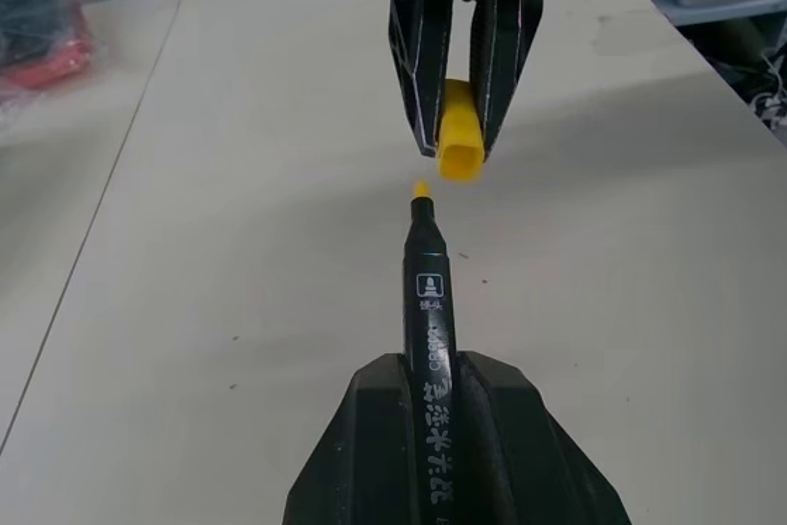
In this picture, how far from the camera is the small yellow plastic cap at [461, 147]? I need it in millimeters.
Looks like 136 millimeters.

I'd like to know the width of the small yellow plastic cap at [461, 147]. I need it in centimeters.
Looks like 1.0 centimeters.

